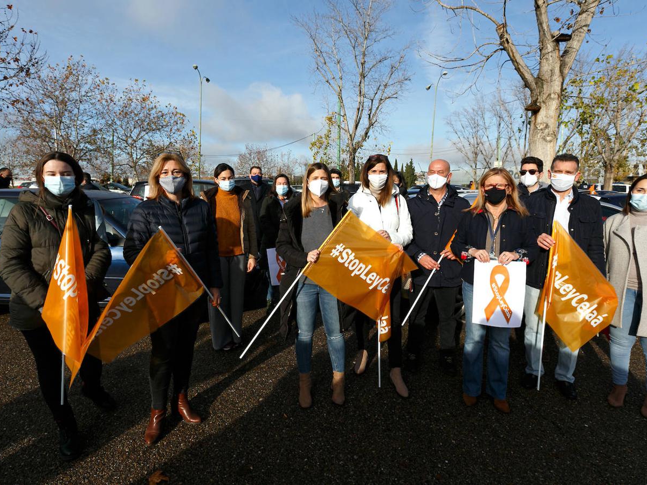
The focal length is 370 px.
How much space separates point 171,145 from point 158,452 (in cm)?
2791

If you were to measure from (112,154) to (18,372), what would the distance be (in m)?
23.7

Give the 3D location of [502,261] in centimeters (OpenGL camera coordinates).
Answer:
(139, -15, -285)

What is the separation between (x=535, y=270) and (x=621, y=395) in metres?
1.25

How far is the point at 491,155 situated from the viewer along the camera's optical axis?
3903cm

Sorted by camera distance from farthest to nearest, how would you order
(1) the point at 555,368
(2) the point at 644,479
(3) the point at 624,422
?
(1) the point at 555,368 → (3) the point at 624,422 → (2) the point at 644,479

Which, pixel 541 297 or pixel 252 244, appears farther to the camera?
pixel 252 244

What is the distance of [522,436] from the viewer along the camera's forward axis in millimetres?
2727

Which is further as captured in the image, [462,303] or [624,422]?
[462,303]

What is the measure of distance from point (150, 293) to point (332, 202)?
5.08 feet

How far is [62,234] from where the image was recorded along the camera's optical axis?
8.39 feet

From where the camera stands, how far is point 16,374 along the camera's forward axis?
148 inches

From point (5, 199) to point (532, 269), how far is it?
250 inches

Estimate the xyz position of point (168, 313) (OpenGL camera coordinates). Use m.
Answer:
(-1.10, -0.51, -2.70)

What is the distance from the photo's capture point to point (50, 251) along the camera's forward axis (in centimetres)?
251

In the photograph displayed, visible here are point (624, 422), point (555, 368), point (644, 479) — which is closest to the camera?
point (644, 479)

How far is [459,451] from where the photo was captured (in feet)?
8.50

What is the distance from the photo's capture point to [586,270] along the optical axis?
9.59ft

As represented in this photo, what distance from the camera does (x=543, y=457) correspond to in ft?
8.24

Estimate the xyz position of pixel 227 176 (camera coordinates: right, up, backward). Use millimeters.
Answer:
(-1102, 764, -4360)

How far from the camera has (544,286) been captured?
306 centimetres

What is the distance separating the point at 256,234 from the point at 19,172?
157 ft

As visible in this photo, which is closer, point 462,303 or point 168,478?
point 168,478
